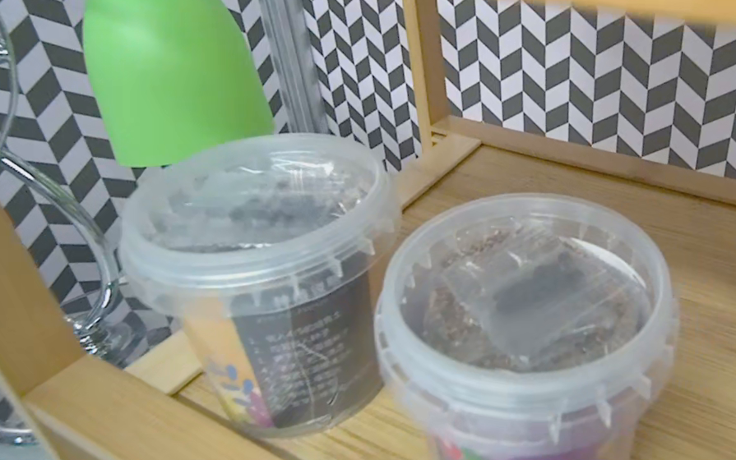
Question: Which would the camera see as farther away: the yellow-labelled tub at (266, 287) or the purple-labelled seed container at (521, 353)?
Answer: The yellow-labelled tub

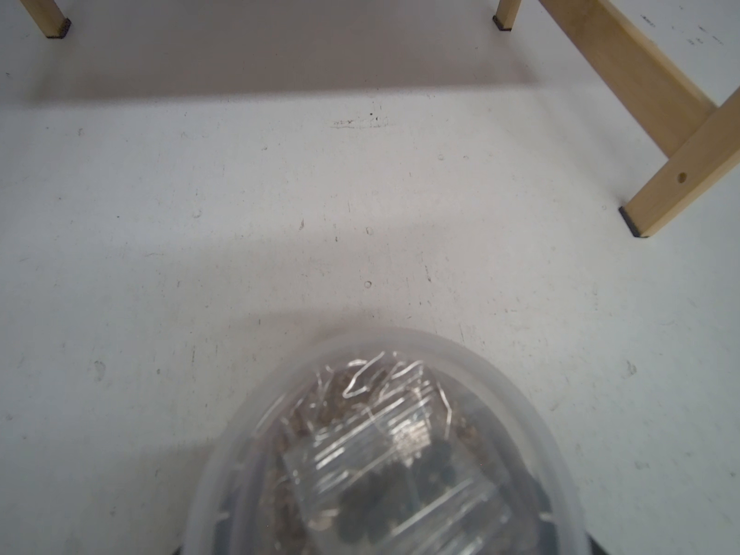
Question: Which would the camera see as farther away: the spot at (548, 56) or the spot at (243, 480)?
Answer: The spot at (548, 56)

